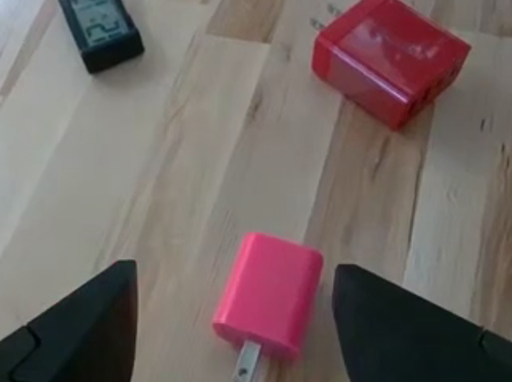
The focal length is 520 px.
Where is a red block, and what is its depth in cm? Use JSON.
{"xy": [394, 56], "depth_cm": 23.8}
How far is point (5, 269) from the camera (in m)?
0.247
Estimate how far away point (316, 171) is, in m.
0.247
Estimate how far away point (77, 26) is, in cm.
29.7
